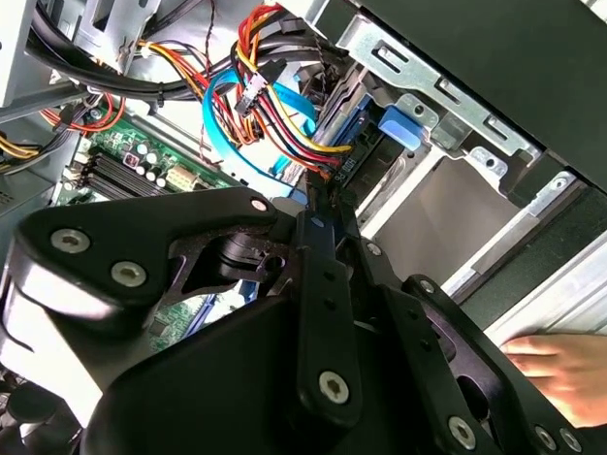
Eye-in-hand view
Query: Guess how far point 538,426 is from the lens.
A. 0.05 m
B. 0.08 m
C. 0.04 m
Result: B
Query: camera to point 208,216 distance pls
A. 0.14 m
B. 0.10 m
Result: B
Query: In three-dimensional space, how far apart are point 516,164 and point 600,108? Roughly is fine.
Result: 0.03 m
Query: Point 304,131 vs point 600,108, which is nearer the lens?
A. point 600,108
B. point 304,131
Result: A
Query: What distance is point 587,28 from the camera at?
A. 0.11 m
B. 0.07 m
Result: A
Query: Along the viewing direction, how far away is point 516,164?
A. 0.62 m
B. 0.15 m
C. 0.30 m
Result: B
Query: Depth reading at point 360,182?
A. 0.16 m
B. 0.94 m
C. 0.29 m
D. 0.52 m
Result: A
